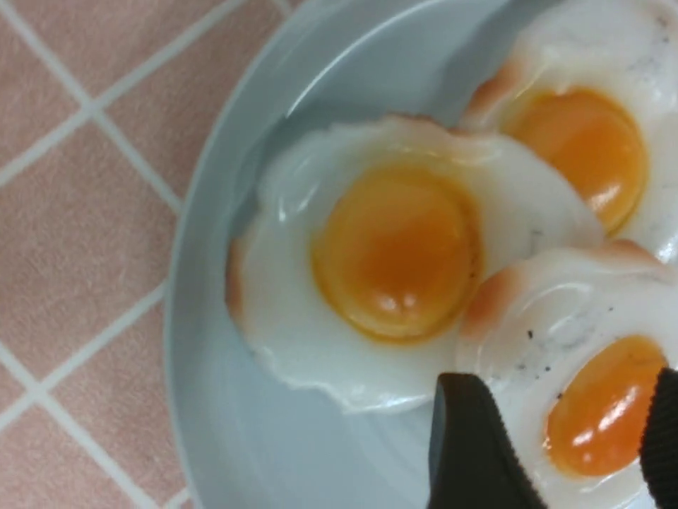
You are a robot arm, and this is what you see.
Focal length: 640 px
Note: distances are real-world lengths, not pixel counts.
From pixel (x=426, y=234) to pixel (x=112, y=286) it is 7.7 centimeters.
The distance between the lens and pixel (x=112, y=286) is 15.6 centimeters.
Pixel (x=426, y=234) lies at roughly 14.7 centimeters from the camera.
